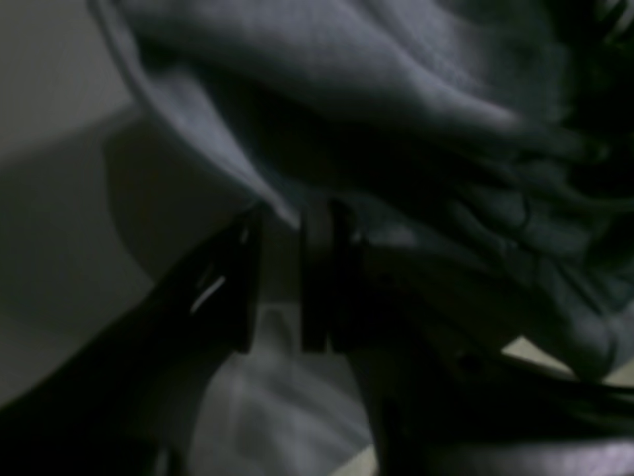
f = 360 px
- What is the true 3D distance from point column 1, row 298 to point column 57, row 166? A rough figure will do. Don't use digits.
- Five centimetres
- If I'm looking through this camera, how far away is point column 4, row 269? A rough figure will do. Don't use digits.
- Twelve centimetres
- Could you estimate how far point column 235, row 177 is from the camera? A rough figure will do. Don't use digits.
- Thirteen centimetres
